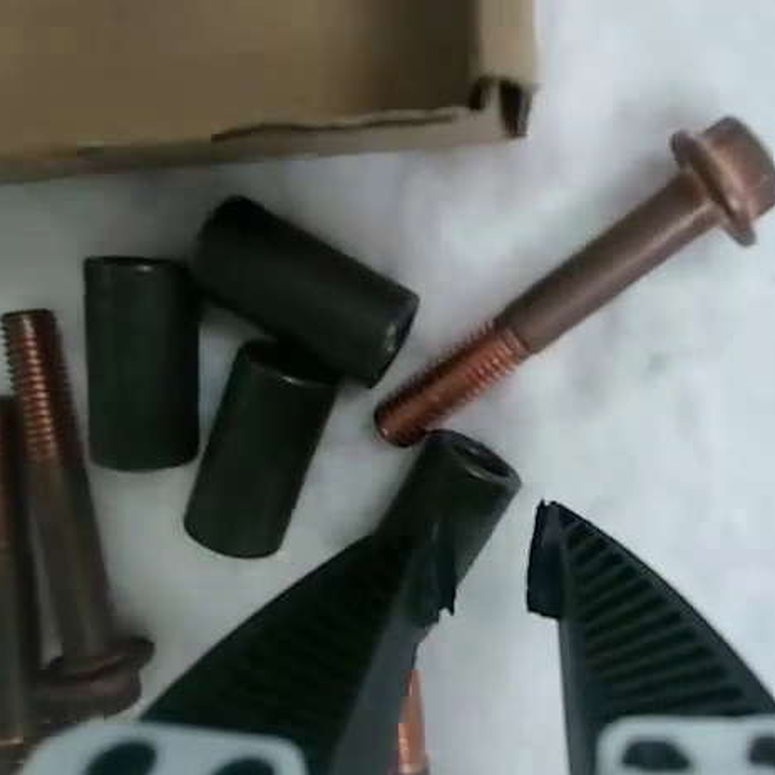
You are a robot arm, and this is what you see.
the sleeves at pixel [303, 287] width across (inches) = 0.7
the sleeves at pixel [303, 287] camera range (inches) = 4.8
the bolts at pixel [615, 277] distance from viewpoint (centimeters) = 12.3
